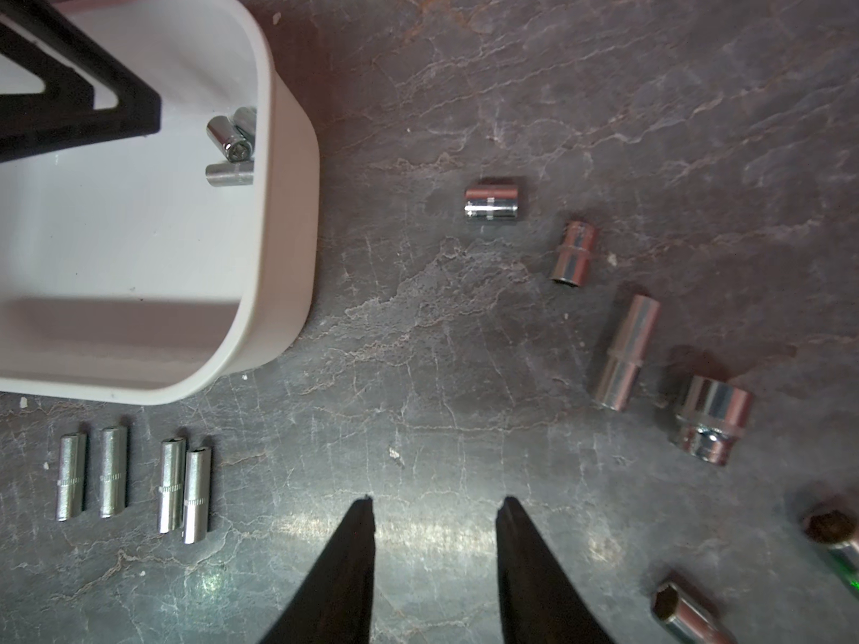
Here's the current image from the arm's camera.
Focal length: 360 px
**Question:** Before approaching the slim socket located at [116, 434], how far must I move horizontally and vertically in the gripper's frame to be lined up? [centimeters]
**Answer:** left: 18.7 cm; down: 6.6 cm

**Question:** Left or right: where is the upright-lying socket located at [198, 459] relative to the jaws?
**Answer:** left

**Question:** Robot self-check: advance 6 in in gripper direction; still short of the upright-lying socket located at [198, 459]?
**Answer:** nope

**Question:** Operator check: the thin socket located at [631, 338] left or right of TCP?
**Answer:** right

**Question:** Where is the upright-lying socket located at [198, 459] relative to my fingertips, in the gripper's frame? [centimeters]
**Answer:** left: 13.3 cm; down: 7.2 cm; forward: 8.6 cm

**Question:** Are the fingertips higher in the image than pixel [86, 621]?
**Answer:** yep

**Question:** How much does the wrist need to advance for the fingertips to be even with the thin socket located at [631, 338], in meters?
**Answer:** 0.074 m

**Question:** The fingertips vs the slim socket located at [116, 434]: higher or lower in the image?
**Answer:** lower

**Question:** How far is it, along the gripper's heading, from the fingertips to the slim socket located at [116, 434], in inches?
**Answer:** 3.9 in

